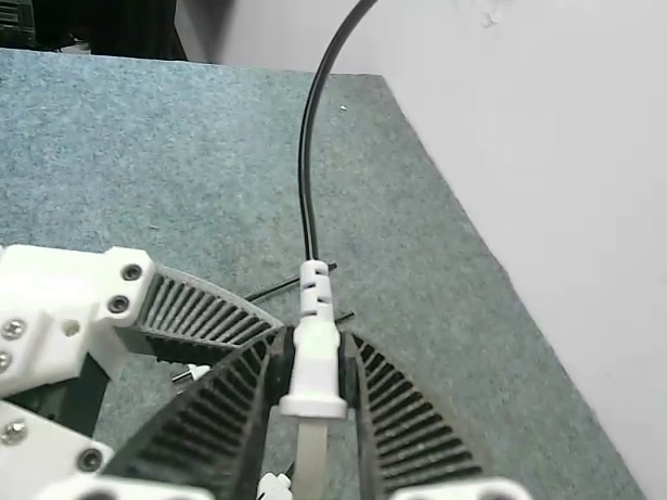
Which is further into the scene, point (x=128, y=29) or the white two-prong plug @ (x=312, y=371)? Point (x=128, y=29)
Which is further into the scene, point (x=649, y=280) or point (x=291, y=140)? Point (x=291, y=140)
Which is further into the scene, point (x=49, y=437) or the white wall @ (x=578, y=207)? The white wall @ (x=578, y=207)
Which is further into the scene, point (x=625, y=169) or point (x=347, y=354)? Point (x=625, y=169)
